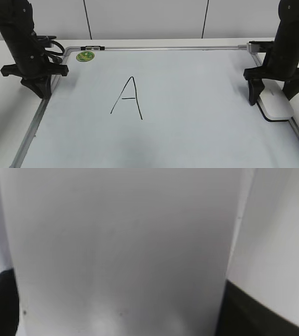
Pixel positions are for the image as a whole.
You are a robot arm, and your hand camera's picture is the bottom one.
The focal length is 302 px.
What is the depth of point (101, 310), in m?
0.098
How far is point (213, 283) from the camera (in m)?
0.097
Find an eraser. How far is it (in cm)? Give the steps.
Pixel: (120, 230)
Endpoints: (9, 244), (230, 244)
Span in the image = 230 - 9 = 221 px
True span ≈ 6.8 cm
Depth = focal length × true span / span in the image = 302 × 6.8 / 221 = 9.3 cm
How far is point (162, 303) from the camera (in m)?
0.097
